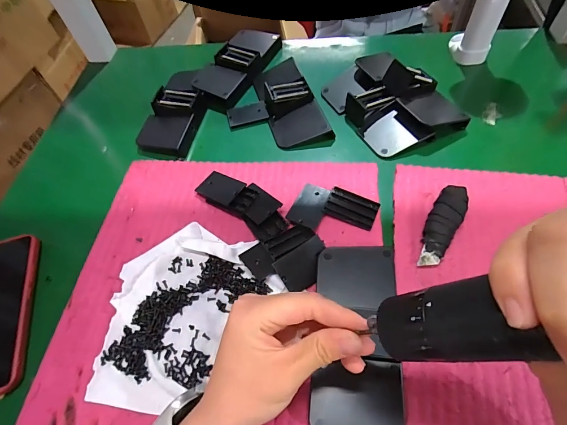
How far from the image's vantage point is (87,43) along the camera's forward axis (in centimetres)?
54.0

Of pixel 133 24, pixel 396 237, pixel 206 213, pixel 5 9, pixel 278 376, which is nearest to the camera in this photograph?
pixel 278 376

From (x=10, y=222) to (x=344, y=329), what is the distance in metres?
0.473

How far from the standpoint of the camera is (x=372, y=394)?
26.0 cm

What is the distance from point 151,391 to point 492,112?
49.6cm

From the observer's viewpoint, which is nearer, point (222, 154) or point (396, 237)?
point (396, 237)

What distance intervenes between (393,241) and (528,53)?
0.427 meters

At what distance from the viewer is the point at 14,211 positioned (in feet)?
1.478

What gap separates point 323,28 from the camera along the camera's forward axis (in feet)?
2.810

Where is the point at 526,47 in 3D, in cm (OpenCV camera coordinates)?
(38.2, -25.9, 52.3)

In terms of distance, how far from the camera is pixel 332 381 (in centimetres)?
26.6

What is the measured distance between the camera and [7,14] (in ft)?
3.505

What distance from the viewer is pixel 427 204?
362 mm

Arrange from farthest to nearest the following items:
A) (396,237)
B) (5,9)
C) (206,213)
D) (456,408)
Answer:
(5,9)
(206,213)
(396,237)
(456,408)

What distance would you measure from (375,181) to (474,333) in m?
0.261

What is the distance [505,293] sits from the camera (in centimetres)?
11.7

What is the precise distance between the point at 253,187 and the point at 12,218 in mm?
340

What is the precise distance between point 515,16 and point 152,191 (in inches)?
33.89

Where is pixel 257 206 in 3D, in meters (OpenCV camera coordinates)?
(-0.028, -0.007, 0.364)

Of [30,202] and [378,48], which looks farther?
[378,48]

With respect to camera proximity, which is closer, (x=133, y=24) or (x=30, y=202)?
(x=30, y=202)

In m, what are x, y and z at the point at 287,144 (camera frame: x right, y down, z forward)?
(0.006, -0.088, 0.433)

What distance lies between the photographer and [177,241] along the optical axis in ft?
1.171
